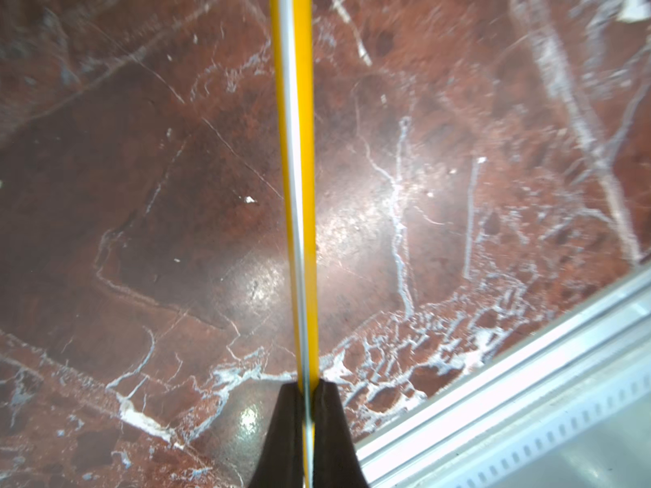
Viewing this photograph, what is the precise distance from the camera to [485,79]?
0.130 meters

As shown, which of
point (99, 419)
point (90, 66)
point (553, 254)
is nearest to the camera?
point (90, 66)

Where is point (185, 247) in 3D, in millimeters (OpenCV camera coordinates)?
(-66, 1, 125)

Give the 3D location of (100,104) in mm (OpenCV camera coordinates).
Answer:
(-86, -50, 99)

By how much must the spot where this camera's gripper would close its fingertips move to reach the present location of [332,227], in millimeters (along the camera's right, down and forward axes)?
(9, -58, 44)

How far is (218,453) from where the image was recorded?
0.582 feet

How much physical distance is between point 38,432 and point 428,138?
25.5cm

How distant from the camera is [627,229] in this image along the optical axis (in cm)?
18.3

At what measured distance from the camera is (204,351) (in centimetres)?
14.8

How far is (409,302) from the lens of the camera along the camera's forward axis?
0.546ft

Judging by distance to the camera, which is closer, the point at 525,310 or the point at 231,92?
the point at 231,92

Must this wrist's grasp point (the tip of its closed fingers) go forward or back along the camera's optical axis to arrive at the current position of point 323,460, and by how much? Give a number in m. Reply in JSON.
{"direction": "back", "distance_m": 0.033}

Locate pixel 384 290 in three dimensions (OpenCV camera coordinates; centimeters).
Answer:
(3.3, 2.5, 16.0)

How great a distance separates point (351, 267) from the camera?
0.149 m

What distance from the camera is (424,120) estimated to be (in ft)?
0.428

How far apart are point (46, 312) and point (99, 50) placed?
0.367 feet

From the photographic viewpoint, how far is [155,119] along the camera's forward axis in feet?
0.345

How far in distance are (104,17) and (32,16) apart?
0.074ft

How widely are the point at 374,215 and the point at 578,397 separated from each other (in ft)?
0.788

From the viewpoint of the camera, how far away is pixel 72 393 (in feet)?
0.456

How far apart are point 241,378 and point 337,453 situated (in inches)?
4.45

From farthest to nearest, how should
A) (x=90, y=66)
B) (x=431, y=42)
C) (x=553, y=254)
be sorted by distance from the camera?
(x=553, y=254)
(x=431, y=42)
(x=90, y=66)

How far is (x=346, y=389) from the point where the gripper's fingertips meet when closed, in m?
0.096

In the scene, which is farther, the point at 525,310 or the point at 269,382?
the point at 525,310

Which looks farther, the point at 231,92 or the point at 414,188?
the point at 414,188

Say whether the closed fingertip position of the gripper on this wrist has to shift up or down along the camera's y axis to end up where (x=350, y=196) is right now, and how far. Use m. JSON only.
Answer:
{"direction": "up", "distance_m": 0.072}

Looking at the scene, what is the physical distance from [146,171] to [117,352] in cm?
9.2
